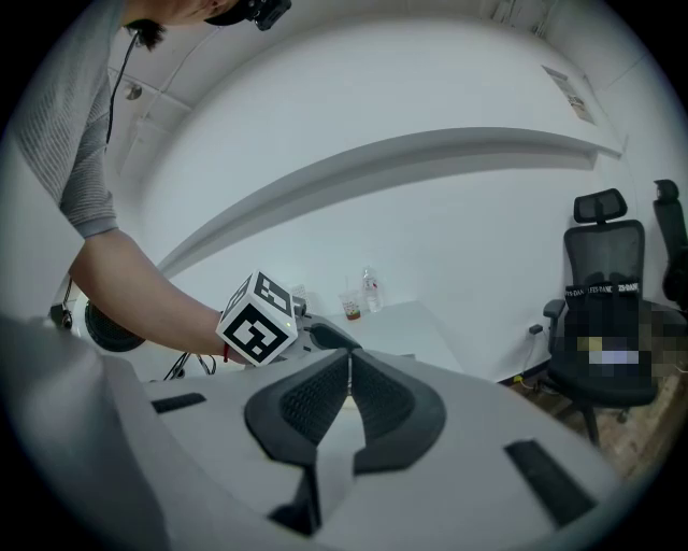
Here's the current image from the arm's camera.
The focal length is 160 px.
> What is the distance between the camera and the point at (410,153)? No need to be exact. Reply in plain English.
Maybe 0.67 m.
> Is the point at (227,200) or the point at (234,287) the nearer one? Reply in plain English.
Pretty sure it's the point at (227,200).
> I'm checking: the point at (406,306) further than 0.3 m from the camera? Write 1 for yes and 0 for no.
1
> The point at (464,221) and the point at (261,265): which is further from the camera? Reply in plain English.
That would be the point at (261,265).
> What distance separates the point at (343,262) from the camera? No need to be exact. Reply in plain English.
It's about 0.82 m away.
